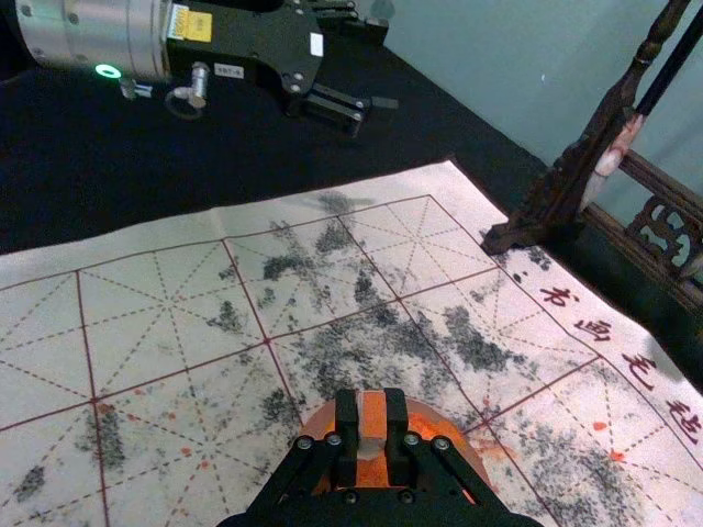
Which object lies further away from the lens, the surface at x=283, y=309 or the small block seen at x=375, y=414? surface at x=283, y=309
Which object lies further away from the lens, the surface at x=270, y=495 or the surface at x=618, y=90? surface at x=618, y=90
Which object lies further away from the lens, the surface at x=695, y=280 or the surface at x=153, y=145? surface at x=153, y=145
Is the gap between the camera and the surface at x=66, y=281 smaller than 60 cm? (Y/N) Y
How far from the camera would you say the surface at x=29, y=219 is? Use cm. 31.5
